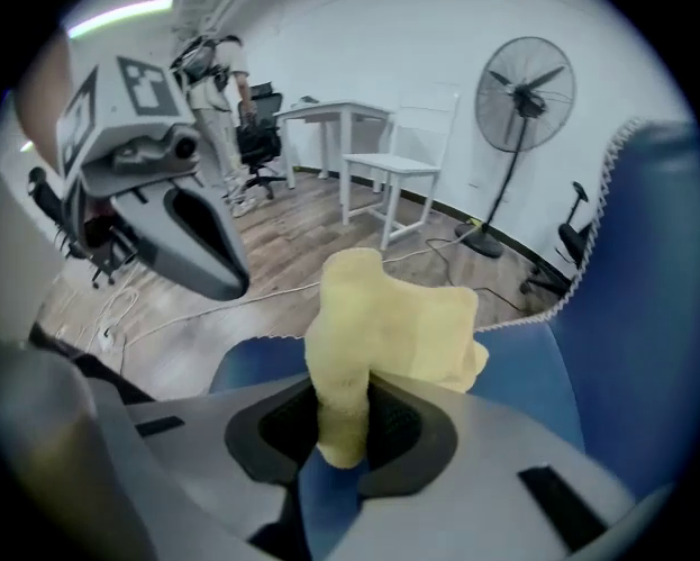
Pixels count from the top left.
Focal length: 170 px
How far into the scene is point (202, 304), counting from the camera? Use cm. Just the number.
60.1
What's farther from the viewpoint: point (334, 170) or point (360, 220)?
point (334, 170)
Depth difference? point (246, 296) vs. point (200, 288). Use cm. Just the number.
56.7
